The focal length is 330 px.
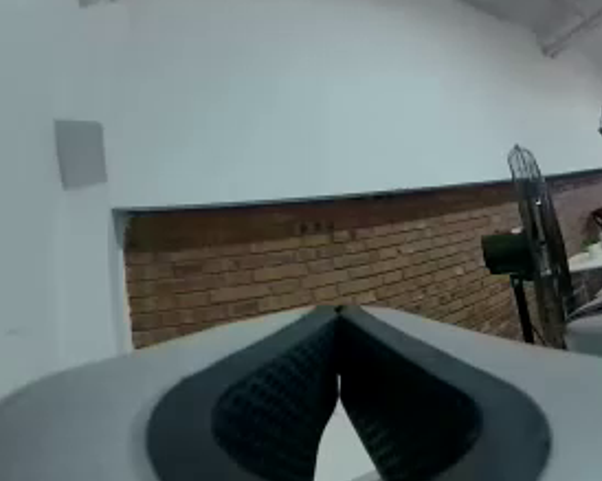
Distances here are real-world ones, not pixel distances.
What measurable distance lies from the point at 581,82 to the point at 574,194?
179.2cm

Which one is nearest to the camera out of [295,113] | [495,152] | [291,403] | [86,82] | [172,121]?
[291,403]

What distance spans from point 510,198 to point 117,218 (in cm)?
232.5

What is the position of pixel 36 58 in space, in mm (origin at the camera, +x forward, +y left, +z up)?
(640, 691, 410)

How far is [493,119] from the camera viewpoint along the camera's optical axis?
193.3 centimetres

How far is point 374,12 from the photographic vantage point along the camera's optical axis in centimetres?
168.5

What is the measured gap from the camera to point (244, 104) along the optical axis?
1282 millimetres

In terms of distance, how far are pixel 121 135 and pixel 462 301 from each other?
1.796 m

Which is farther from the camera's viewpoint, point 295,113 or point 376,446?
point 295,113

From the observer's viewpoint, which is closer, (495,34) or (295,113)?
(295,113)

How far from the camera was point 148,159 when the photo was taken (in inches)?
44.16

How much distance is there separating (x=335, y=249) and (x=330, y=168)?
372mm

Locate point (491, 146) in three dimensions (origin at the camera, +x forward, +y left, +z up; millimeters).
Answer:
(1864, -1227, 560)

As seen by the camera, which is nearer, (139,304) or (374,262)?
(139,304)

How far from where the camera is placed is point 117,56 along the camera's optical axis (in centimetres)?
93.1

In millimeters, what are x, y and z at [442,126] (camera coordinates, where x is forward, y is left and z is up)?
(1718, -821, 633)

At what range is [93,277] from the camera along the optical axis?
38.47 inches

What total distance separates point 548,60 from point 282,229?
11.342ft

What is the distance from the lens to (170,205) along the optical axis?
1.140 metres

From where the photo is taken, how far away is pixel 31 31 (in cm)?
57.9

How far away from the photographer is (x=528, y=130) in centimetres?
210.1

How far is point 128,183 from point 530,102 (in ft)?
9.576

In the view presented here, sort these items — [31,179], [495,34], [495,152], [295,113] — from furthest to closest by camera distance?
[495,34] → [495,152] → [295,113] → [31,179]
